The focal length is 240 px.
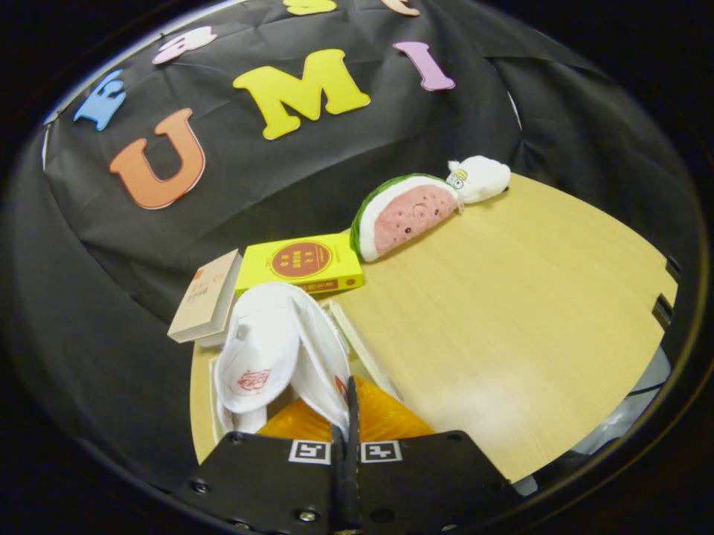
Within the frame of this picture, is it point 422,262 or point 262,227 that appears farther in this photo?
point 262,227

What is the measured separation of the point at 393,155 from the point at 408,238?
385 millimetres

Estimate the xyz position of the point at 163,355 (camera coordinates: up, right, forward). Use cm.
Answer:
(-37.5, -72.0, 60.9)

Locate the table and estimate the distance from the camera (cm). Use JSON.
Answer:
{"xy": [523, 312], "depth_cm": 31.4}

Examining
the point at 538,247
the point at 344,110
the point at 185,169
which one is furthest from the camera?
the point at 344,110

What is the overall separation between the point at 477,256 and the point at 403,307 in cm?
20.0

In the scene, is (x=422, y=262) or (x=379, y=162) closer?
(x=422, y=262)

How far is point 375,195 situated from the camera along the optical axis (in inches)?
19.72

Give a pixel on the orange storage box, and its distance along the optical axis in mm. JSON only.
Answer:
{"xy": [381, 420], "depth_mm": 87}

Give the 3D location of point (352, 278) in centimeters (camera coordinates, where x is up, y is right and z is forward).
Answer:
(-2.5, -1.0, 48.1)

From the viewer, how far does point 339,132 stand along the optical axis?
1.990 ft

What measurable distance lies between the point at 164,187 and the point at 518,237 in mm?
956

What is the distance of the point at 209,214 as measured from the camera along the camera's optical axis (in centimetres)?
60.3

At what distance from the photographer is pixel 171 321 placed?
699 millimetres

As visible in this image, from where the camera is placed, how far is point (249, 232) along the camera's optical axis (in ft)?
2.228

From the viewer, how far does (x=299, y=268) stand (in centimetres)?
48.2

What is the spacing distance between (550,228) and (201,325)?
0.806 meters

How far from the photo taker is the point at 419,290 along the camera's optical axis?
44.3 centimetres

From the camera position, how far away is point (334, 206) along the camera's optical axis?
728 mm
